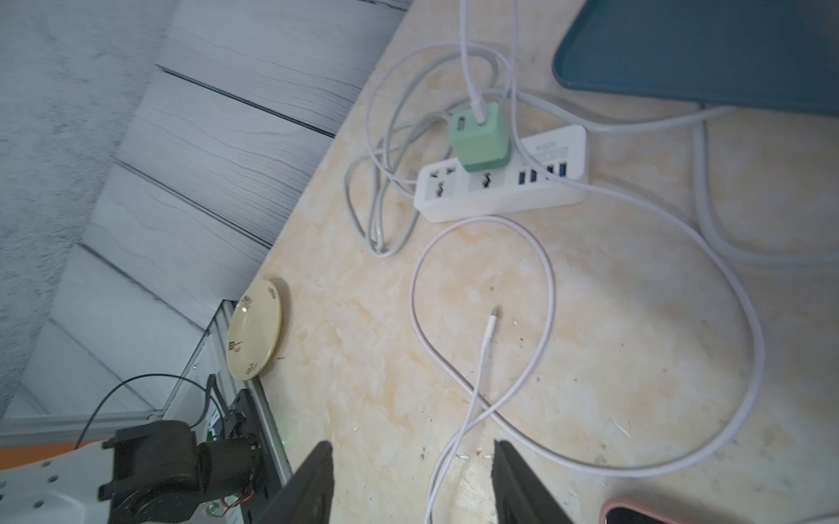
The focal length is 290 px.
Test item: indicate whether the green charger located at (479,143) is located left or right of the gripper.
Right.
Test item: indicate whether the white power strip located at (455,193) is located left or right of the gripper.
Right.
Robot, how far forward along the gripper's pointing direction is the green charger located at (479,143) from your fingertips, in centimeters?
19.0 centimeters more.
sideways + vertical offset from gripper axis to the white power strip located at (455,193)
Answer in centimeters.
The gripper should go 3.6 centimeters right and 2.9 centimeters up.
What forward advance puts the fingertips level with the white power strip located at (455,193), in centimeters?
About 22.1 centimeters along the axis.
